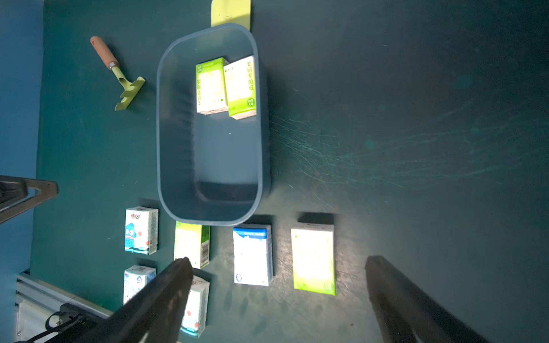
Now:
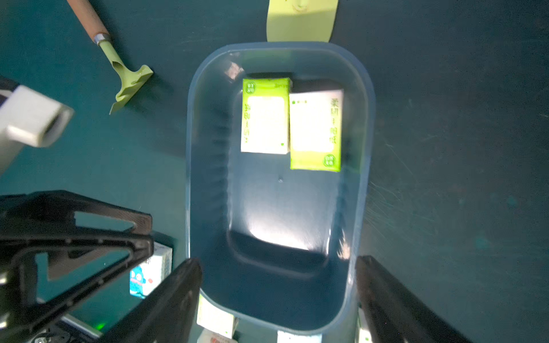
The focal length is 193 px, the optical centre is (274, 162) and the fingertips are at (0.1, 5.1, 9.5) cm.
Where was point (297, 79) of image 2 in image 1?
[230, 60]
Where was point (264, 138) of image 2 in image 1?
[210, 99]
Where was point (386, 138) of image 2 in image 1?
[294, 85]
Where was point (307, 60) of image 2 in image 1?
[229, 41]
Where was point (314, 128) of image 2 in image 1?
[239, 83]
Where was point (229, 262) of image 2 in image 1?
[195, 200]
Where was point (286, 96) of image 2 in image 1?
[221, 68]
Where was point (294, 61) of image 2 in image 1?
[223, 45]
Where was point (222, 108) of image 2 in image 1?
[184, 87]
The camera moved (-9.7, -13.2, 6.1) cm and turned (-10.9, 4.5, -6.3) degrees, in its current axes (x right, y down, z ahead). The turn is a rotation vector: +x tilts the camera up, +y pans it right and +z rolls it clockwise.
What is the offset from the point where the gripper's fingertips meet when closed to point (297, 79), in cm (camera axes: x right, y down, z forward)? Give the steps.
Match in image 1: (230, 60)
Lens distortion: small, but non-square pixels can throw off triangulation
Estimated depth ≈ 21.1 cm
Right of the camera ≈ 2.5 cm
Down from the camera ≈ -8.5 cm
Offset = (right, down, depth) - fingertips = (2.5, -8.5, 21.1) - (0.1, 5.1, 9.5) = (2.4, -13.6, 11.6) cm
Would the fingertips close on that exact spot? no
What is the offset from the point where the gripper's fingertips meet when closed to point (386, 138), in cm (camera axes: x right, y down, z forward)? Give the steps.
Match in image 1: (294, 85)
Lens distortion: small, but non-square pixels can throw off triangulation
Estimated depth ≈ 20.3 cm
Right of the camera = (x - centre x) * depth / focal length = (386 - 274) * 20.3 / 193 = 11.8 cm
Down from the camera = (y - centre y) * depth / focal length = (138 - 162) * 20.3 / 193 = -2.5 cm
Offset = (right, down, depth) - fingertips = (11.8, -2.5, 20.3) - (0.1, 5.1, 9.5) = (11.7, -7.6, 10.8) cm
Would the fingertips close on that exact spot? no
